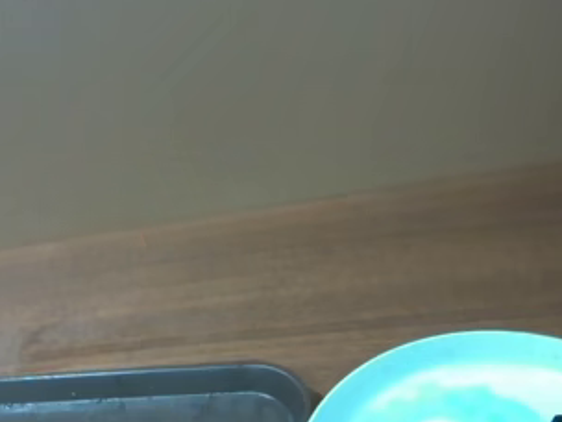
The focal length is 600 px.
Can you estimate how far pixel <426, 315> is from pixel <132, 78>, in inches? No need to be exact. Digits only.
14
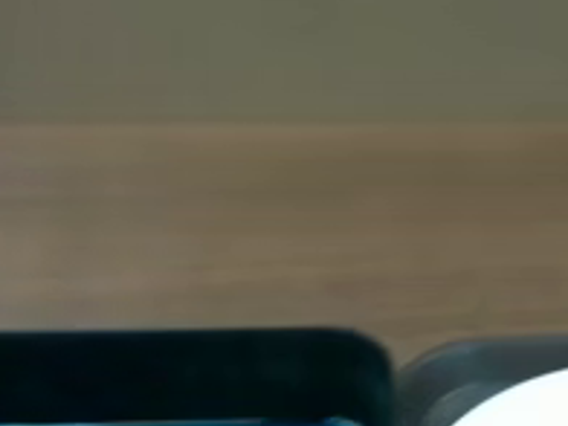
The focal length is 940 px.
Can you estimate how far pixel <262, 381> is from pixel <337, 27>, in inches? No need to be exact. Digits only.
11
